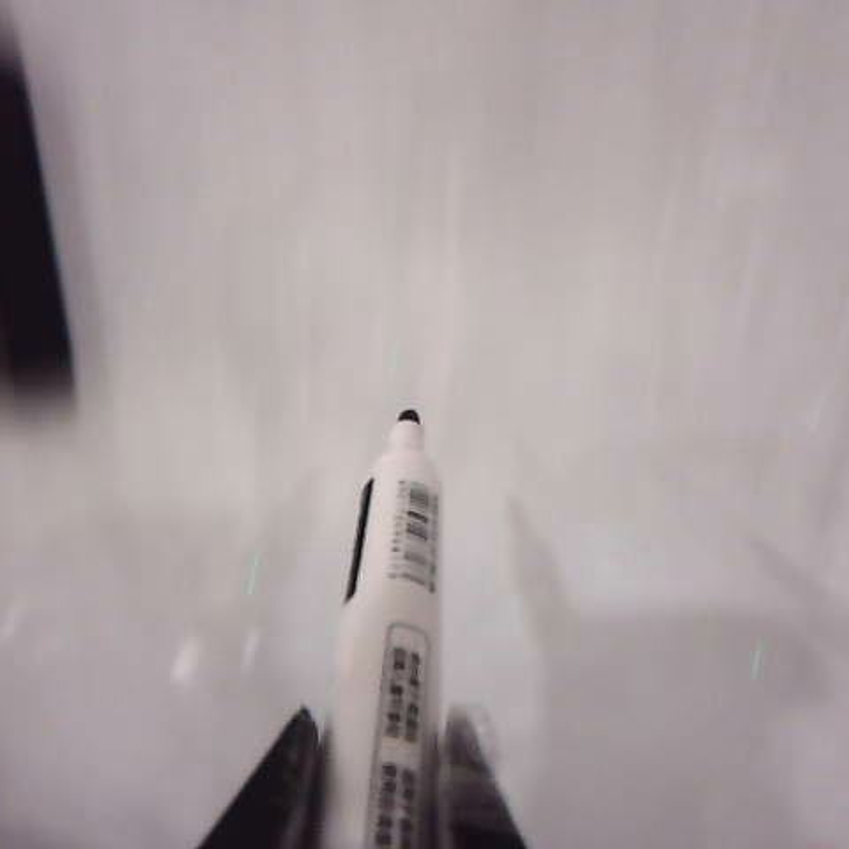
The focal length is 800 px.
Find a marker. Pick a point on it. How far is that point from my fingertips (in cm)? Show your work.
Where the fingertips would meet: at (373, 735), depth ≈ 9.6 cm
Marker: at (386, 699), depth ≈ 9.7 cm
Ahead = object depth − fingertip depth = 9.7 − 9.6 = 0.1 cm
Right of the fingertips ≈ 0.1 cm
Down from the fingertips ≈ -0.4 cm
Total distance = √(ahead² + right² + down²) = √(0.1² + 0.1² + (-0.4)²) = 0.4 cm
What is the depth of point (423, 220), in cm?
25.2
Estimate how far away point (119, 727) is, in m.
0.357
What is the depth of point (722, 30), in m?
0.211
